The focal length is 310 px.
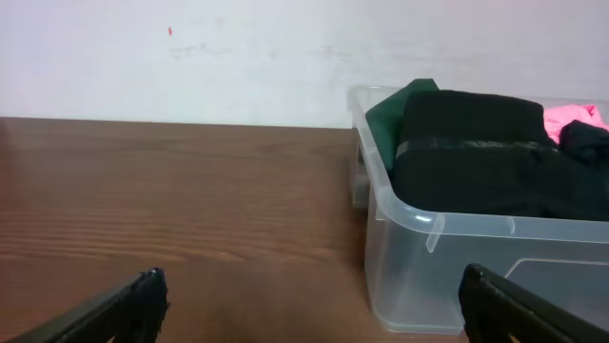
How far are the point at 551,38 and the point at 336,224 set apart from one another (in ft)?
1.827

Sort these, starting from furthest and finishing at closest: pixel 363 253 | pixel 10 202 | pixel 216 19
pixel 216 19 > pixel 10 202 > pixel 363 253

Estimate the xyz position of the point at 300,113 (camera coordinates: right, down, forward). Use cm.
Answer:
(-1.3, -11.5, 60.7)

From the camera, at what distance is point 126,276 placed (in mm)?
287

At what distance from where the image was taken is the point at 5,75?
54.8 cm

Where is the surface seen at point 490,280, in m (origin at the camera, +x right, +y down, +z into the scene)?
(0.047, 0.028, 0.079)

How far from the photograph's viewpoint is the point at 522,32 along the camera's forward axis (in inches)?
22.00

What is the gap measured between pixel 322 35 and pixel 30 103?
1.827 ft

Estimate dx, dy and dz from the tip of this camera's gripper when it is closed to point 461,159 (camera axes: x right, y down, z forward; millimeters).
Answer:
(120, -44, 142)

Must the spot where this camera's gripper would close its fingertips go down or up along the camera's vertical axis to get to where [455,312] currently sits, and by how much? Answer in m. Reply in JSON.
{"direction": "down", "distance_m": 0.077}

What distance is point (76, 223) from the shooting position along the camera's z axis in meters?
0.345

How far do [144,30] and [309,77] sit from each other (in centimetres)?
29.4

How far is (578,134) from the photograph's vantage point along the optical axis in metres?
0.288

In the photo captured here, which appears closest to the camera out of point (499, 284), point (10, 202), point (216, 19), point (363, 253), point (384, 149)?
point (499, 284)

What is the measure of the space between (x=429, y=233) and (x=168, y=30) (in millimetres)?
534

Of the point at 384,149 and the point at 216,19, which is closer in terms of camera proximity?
the point at 384,149

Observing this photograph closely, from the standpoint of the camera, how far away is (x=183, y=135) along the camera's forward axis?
55.7 centimetres

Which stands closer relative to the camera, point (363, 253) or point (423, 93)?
point (423, 93)

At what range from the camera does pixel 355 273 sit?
308mm

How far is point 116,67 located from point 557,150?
0.644 m

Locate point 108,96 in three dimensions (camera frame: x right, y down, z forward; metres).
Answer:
(-0.370, -0.142, 0.574)

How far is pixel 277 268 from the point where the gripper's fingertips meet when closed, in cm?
22.4

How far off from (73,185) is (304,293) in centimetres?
34.5

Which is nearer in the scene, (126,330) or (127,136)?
(126,330)

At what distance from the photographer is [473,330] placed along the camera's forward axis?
0.273ft

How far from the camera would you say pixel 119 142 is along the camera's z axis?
0.521 m

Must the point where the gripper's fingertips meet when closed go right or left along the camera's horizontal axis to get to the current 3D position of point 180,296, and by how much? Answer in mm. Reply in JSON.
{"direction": "left", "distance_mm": 111}
